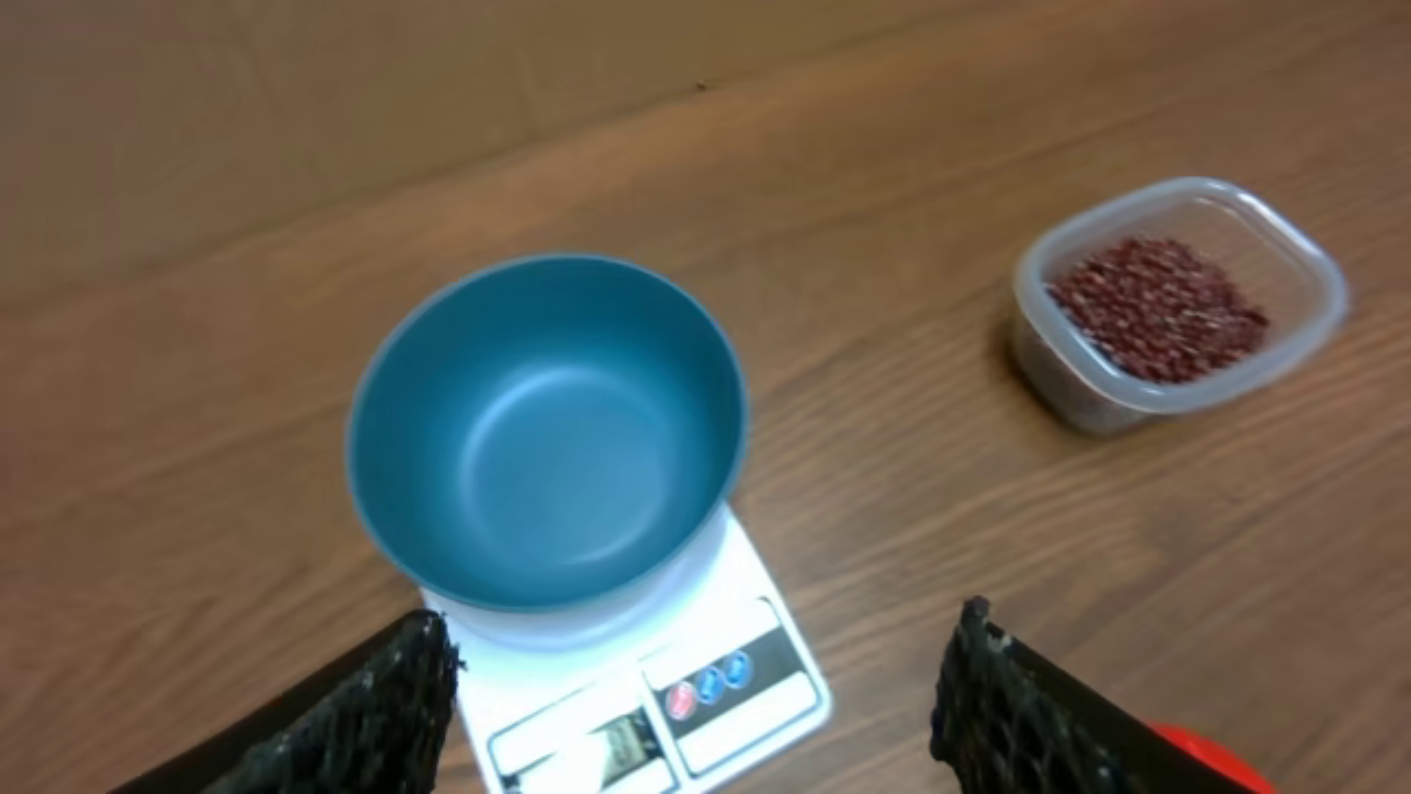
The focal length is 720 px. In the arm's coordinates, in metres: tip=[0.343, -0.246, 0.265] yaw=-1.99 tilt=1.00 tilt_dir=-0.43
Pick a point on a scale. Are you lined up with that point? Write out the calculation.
Scale: pixel (748, 601)
Where the gripper would land, going straight down: (698, 779)
Offset right in the picture ≈ 0.023 m
Offset up in the picture ≈ 0.075 m
Picture right, in the arm's axes = (cos(yaw), sin(yaw)) = (cos(-1.99), sin(-1.99)) = (-0.407, -0.913)
Picture up, in the arm's axes = (-sin(yaw), cos(yaw)) = (0.913, -0.407)
Move = offset right × picture right + offset up × picture up = 0.023 × (-0.407, -0.913) + 0.075 × (0.913, -0.407) = (0.059, -0.052) m
Goal = tip + move = (0.343, -0.246) + (0.059, -0.052) = (0.402, -0.298) m
Length of the move = √(0.059² + (-0.052)²) = 0.079 m
Lined up (within 0.02 m)? 0.079 ≥ 0.02, so no
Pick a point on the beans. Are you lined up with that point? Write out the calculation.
Beans: pixel (1158, 305)
Where the gripper would land, going straight down: (698, 779)
Offset right in the picture ≈ 0.254 m
Offset up in the picture ≈ 0.231 m
Picture right, in the arm's axes = (cos(yaw), sin(yaw)) = (cos(-1.99), sin(-1.99)) = (-0.407, -0.913)
Picture up, in the arm's axes = (-sin(yaw), cos(yaw)) = (0.913, -0.407)
Move = offset right × picture right + offset up × picture up = 0.254 × (-0.407, -0.913) + 0.231 × (0.913, -0.407) = (0.108, -0.326) m
Goal = tip + move = (0.343, -0.246) + (0.108, -0.326) = (0.451, -0.572) m
Length of the move = √(0.108² + (-0.326)²) = 0.343 m
Lined up (within 0.02 m)? 0.343 ≥ 0.02, so no
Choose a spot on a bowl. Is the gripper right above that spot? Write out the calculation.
Bowl: pixel (547, 431)
Where the gripper would land, going straight down: (698, 779)
Offset right in the picture ≈ -0.079 m
Offset up in the picture ≈ 0.156 m
Picture right, in the arm's axes = (cos(yaw), sin(yaw)) = (cos(-1.99), sin(-1.99)) = (-0.407, -0.913)
Picture up, in the arm's axes = (-sin(yaw), cos(yaw)) = (0.913, -0.407)
Move = offset right × picture right + offset up × picture up = -0.079 × (-0.407, -0.913) + 0.156 × (0.913, -0.407) = (0.175, 0.009) m
Goal = tip + move = (0.343, -0.246) + (0.175, 0.009) = (0.518, -0.237) m
Length of the move = √(0.175² + 0.009²) = 0.175 m
Lined up (within 0.02 m)? 0.175 ≥ 0.02, so no
